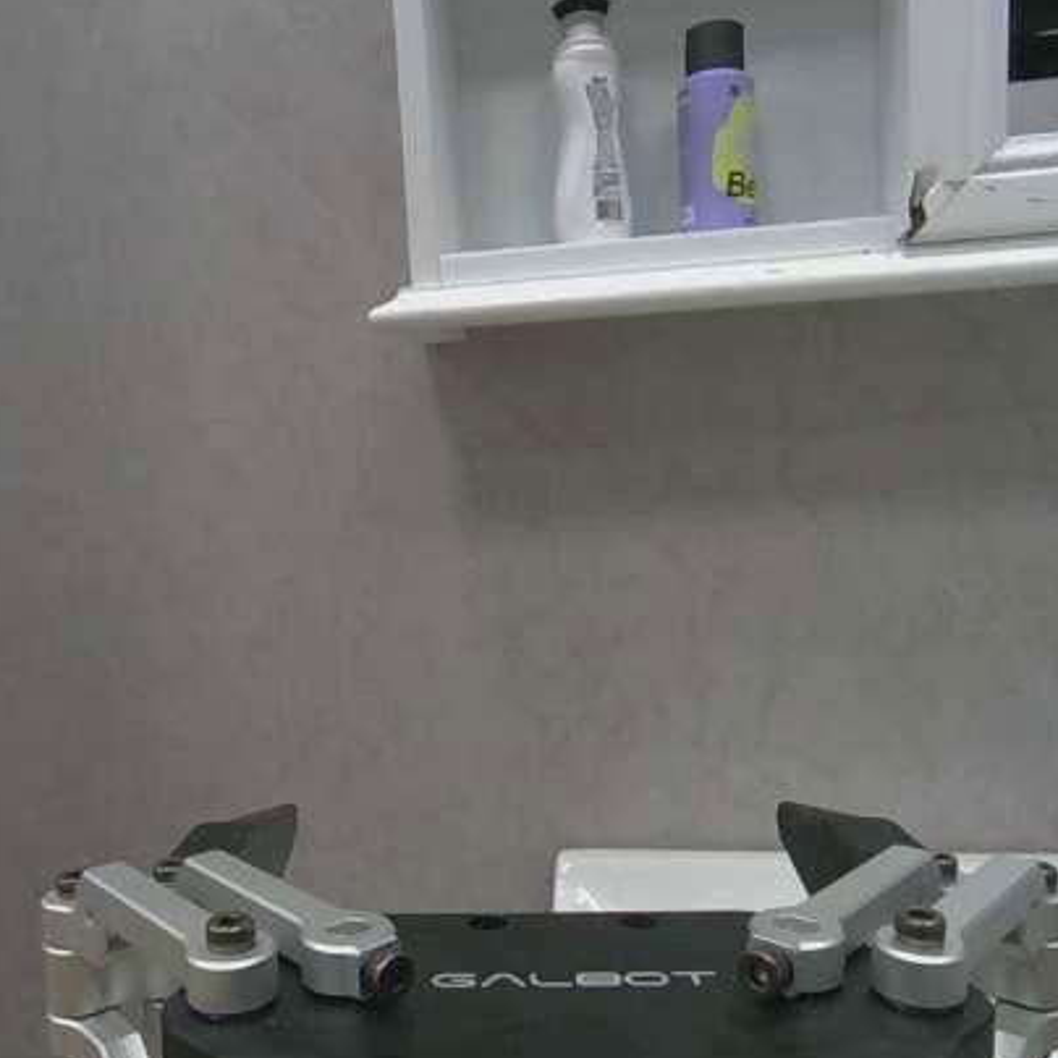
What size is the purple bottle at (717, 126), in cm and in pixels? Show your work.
True size ≈ 11.8 cm
Edges: (715, 22), (720, 228)
Size in pixels = √((720 − 715)² + (228 − 22)²) = 206 px
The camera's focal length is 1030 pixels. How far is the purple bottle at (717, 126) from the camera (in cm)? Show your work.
Depth = focal length × true size / size in pixels = 1030 × 11.8 / 206 = 59.0 cm
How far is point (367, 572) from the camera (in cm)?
73.2
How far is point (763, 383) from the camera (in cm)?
66.1
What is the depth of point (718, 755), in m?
0.71
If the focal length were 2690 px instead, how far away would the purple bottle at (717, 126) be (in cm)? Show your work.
Depth = focal length × true size / size in pixels = 2690 × 11.8 / 206 = 154.1 cm
